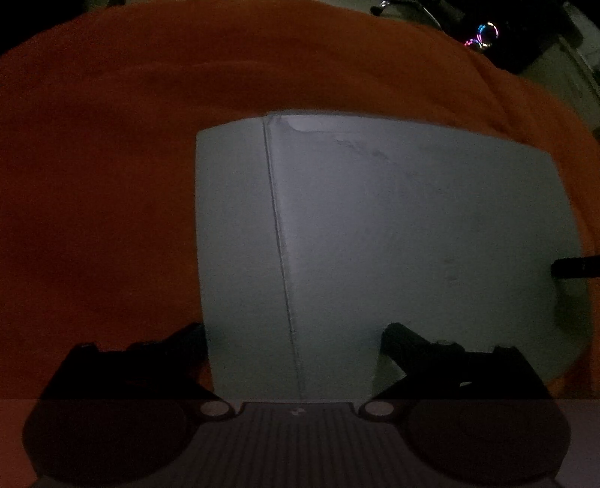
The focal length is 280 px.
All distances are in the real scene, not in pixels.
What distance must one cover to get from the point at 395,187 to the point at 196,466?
0.18 m

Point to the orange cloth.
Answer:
(113, 169)

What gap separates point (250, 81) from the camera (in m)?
0.18

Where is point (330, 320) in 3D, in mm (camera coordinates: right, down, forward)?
(17, 31, 149)

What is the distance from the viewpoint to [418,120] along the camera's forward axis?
0.21 metres

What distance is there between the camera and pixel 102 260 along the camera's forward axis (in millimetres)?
133

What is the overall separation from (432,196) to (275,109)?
0.13 m

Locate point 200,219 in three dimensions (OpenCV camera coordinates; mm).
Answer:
(-56, -24, 151)

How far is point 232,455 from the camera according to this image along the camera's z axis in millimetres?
44

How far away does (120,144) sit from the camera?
0.15 m

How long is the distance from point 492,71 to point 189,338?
49.4 centimetres

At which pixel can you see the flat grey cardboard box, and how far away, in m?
(375,244), 0.163 m

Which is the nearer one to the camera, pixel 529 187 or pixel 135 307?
pixel 135 307

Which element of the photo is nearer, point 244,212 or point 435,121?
point 244,212

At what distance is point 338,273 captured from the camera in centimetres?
15.5

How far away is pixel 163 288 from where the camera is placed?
139 mm

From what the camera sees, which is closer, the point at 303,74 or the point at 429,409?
the point at 429,409

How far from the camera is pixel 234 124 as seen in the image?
16.5 centimetres

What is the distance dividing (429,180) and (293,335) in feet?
0.46
